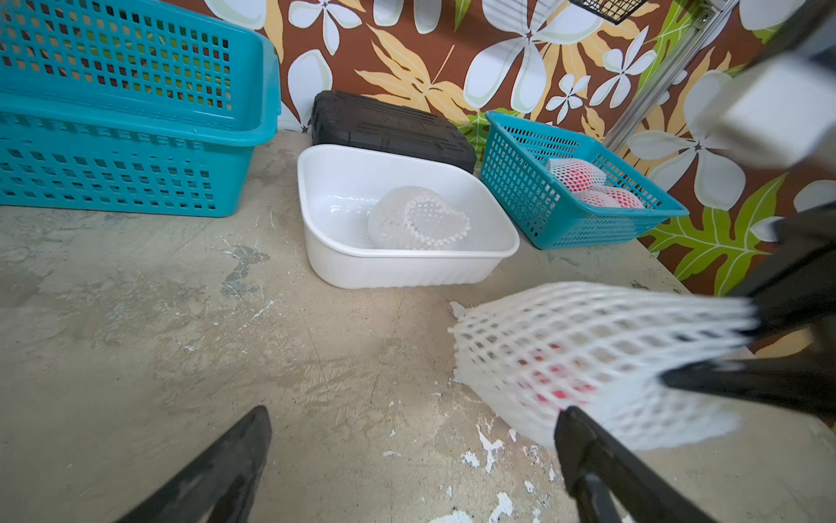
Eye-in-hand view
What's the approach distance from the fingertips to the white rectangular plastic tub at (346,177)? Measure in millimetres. Around 301 mm forward.
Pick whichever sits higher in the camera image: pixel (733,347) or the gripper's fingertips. Pixel (733,347) is higher in the camera image.
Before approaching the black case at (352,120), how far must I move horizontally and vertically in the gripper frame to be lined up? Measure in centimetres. Move the gripper 8.3 cm to the left and 6.5 cm up.
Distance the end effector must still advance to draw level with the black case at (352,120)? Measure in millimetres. Still 361 mm.
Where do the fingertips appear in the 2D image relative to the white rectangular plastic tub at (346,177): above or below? The fingertips appear below the white rectangular plastic tub at (346,177) in the 2D image.
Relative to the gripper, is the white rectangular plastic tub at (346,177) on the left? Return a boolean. True
